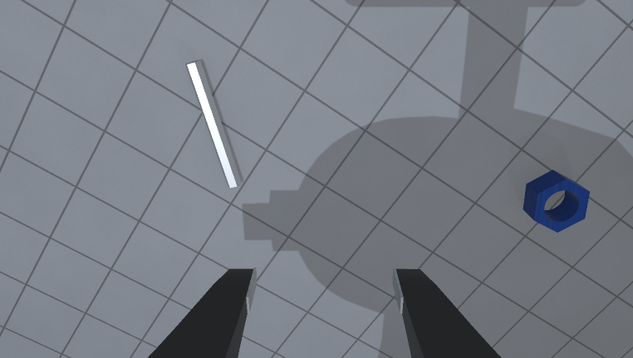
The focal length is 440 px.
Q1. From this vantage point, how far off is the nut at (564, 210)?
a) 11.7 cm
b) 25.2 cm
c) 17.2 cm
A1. c) 17.2 cm

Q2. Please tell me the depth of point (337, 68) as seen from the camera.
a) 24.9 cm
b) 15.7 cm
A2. b) 15.7 cm

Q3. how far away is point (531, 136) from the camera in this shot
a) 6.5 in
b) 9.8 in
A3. a) 6.5 in

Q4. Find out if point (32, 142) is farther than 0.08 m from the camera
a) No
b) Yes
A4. b) Yes

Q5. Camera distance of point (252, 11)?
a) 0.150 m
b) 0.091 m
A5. a) 0.150 m

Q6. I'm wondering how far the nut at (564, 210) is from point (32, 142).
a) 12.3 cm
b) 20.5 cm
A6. b) 20.5 cm

